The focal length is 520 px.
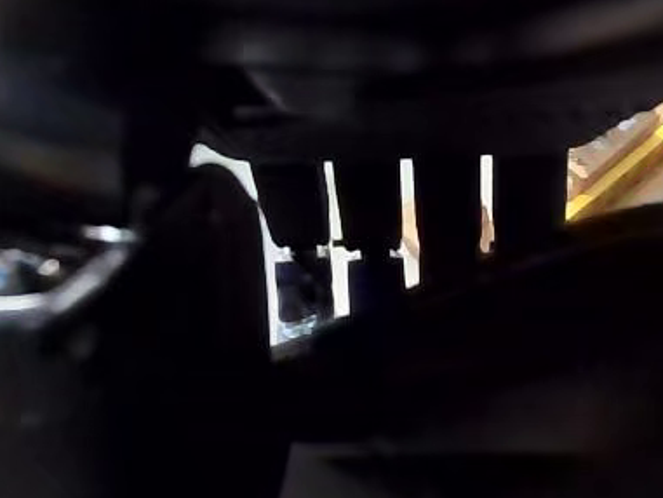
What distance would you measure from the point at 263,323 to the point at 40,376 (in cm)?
2.6

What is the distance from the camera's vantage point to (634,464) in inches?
2.28

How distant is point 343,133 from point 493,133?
1.9 cm

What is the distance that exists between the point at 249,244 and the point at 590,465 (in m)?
0.048

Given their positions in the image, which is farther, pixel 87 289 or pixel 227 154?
pixel 227 154

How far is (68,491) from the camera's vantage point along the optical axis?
5.0 centimetres

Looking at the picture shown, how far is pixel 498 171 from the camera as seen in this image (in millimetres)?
99

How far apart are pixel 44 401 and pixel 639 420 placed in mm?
63

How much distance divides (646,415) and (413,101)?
0.046 meters

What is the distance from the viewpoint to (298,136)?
0.065 m

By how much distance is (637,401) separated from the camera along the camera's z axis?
59 mm

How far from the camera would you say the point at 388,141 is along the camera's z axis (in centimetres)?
6.8

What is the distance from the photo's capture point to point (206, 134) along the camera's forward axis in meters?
0.063

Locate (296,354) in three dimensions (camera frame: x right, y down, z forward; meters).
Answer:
(-0.005, 0.015, 0.074)

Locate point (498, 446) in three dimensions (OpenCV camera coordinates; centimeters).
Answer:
(2.1, 2.5, 6.3)

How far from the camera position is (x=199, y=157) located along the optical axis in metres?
0.068

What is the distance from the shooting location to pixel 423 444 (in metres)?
0.065

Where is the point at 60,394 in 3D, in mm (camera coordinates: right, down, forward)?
(-23, 13, 47)
